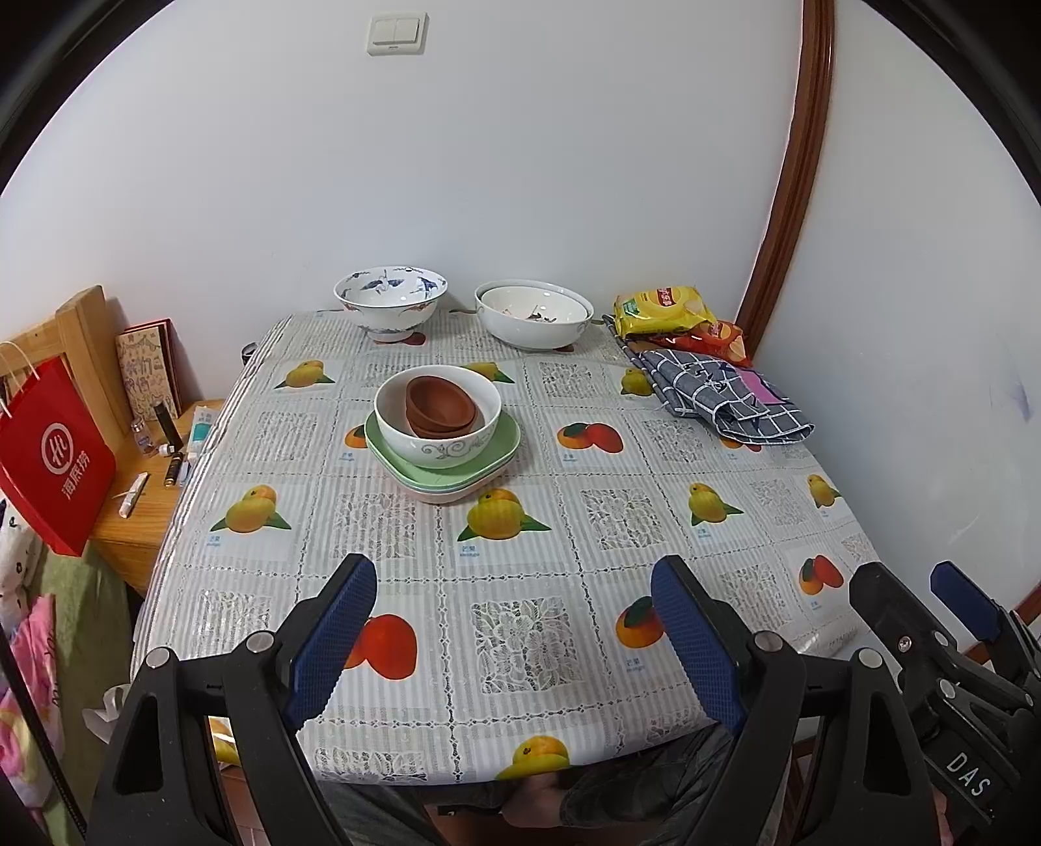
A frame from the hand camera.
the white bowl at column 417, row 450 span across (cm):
11.8
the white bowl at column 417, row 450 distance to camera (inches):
13.3
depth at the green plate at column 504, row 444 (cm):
39.2
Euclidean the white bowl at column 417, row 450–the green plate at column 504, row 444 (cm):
9.2
